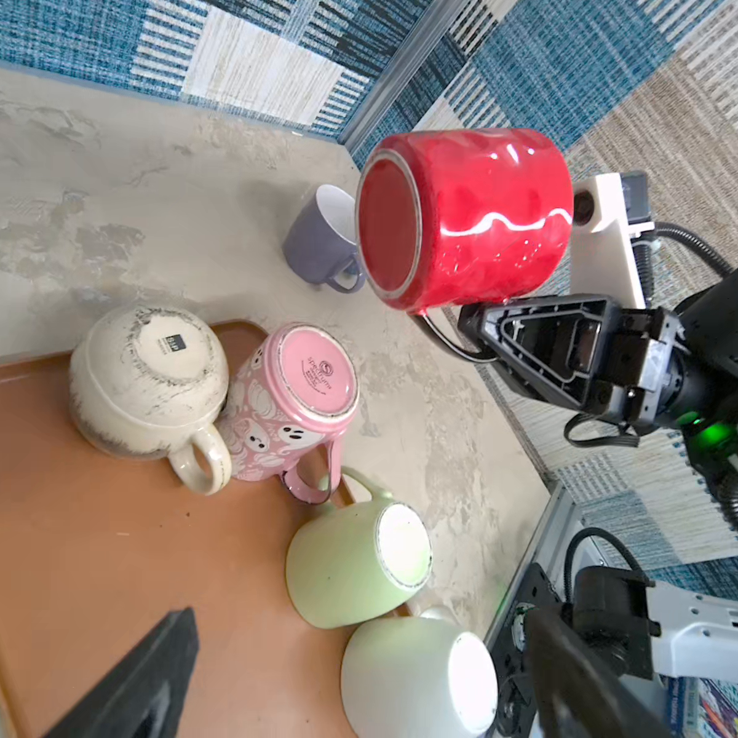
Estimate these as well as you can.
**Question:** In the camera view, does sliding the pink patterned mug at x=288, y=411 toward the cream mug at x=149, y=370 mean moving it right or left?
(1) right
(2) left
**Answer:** 2

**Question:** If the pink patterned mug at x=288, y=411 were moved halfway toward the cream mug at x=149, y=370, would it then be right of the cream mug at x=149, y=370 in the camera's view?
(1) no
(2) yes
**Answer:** 2

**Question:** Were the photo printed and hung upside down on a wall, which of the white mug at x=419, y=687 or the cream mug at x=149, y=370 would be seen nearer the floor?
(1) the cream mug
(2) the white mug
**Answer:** 1

